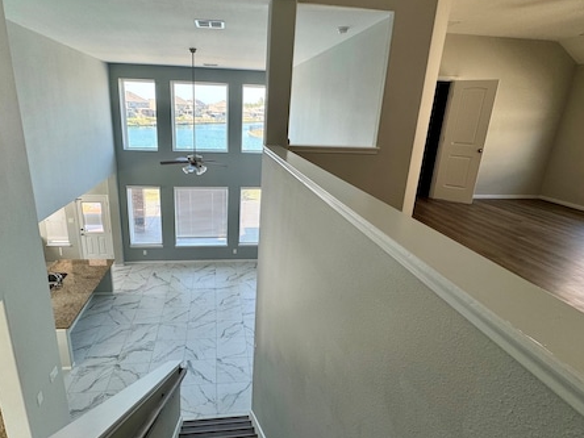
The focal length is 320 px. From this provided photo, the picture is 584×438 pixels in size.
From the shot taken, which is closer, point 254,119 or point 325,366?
point 325,366

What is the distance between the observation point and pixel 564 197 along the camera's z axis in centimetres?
561

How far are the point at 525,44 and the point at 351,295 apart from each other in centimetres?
603

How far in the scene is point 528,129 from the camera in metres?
5.61

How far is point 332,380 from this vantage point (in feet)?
4.71

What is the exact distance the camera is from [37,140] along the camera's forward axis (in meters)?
3.75

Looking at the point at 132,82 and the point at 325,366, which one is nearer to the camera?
the point at 325,366

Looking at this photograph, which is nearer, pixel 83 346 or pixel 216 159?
pixel 83 346

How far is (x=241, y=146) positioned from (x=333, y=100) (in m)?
3.98

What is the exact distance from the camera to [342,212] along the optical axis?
4.15 ft

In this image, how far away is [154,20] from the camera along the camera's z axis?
11.4ft

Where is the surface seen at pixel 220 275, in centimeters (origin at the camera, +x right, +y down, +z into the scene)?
(-197, 149, 838)

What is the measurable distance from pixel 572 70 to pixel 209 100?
6.95 metres

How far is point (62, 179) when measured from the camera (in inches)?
180

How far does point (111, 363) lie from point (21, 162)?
4.09 m

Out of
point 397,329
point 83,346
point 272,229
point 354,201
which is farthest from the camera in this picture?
point 83,346

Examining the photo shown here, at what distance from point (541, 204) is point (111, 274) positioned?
8.40 m

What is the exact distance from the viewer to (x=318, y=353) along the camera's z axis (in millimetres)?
1592

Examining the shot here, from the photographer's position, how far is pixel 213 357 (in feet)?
18.7

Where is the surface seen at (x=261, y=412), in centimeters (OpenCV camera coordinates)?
(-34, 194, 324)

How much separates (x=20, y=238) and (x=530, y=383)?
3.43 m

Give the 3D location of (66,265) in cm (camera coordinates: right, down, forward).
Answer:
(-513, 103, 673)

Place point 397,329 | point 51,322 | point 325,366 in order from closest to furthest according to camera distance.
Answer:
point 397,329
point 325,366
point 51,322
